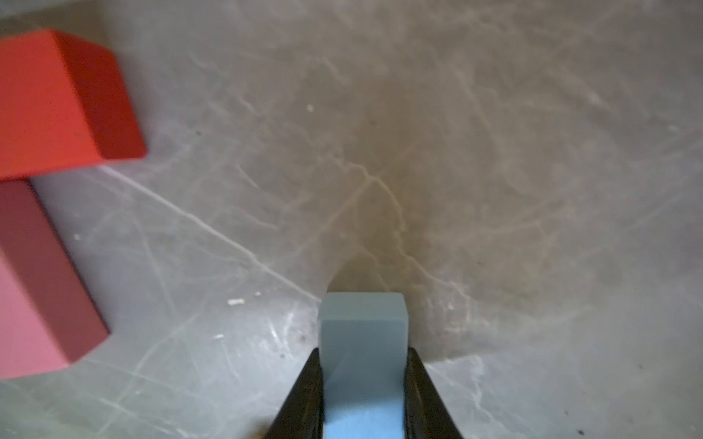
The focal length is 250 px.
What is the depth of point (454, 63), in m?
0.074
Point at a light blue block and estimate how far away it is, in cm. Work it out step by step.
Pixel: (362, 321)
Opposite edges: (321, 365), (405, 365)
Size in pixels = 405 − 321 = 84 px
Real size ≈ 2.7 cm
Depth = focal length × real size / size in pixels = 250 × 2.7 / 84 = 8.0 cm
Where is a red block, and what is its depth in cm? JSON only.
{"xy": [69, 125], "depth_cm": 6.5}
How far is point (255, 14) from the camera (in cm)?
7.1
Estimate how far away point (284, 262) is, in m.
0.090
